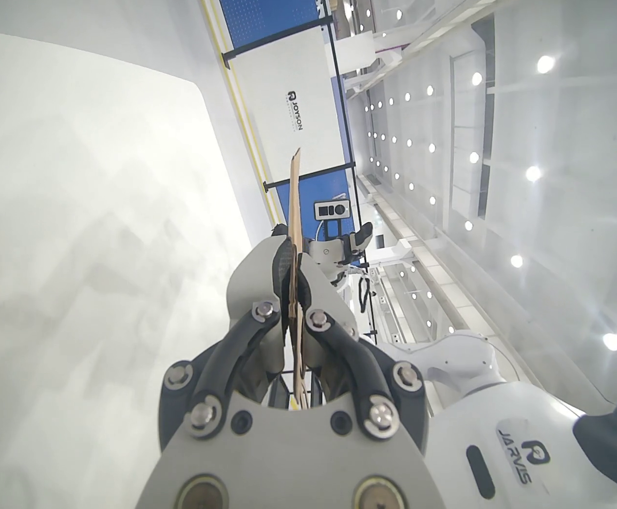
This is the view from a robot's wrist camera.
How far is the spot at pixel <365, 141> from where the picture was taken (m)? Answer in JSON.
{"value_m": 7.41}

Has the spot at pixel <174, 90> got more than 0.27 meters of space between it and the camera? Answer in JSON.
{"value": true}

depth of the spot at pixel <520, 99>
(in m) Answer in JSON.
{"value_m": 3.37}

